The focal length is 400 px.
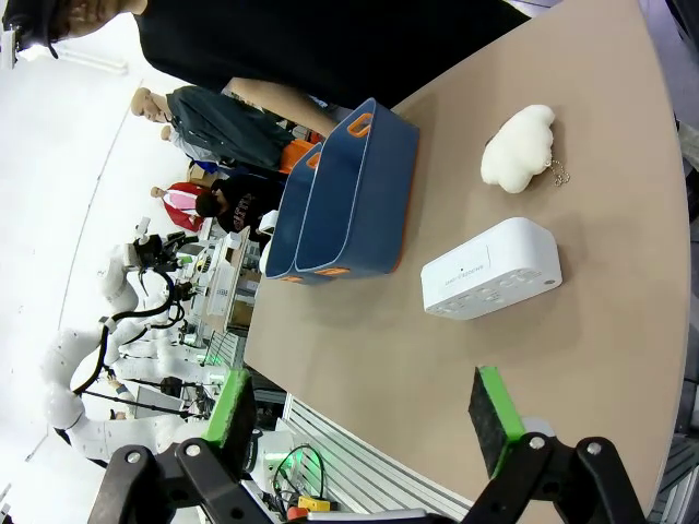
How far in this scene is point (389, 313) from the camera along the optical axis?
0.575 m

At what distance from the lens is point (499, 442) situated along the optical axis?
0.359 feet

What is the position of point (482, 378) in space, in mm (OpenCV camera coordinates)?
(47, 39, 133)

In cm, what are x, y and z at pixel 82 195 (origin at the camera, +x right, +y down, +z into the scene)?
(-359.7, -99.2, 441.4)

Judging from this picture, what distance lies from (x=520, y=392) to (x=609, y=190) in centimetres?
20.6

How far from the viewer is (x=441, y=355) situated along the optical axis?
1.479 ft

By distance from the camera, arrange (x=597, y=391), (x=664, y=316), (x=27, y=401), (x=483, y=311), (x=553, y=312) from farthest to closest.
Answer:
(x=27, y=401) → (x=483, y=311) → (x=553, y=312) → (x=597, y=391) → (x=664, y=316)

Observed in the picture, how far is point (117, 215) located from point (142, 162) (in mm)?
822

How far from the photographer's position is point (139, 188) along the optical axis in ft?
15.920

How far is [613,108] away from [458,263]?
228 mm

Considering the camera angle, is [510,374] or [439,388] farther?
[439,388]

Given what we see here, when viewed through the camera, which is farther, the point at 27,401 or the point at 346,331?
the point at 27,401

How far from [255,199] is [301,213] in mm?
2374

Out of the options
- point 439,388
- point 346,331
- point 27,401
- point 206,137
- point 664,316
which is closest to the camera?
point 664,316

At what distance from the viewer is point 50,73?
3.983 metres

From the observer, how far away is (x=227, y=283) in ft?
8.491

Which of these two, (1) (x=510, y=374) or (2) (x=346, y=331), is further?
(2) (x=346, y=331)

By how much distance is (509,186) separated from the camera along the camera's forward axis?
1.275 ft

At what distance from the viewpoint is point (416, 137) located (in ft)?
2.072

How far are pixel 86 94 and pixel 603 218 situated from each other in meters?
6.124

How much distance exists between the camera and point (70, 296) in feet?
14.356

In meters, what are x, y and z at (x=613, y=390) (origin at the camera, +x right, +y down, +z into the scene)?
(0.209, 0.096, 0.256)

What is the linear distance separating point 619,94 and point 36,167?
5.969 metres
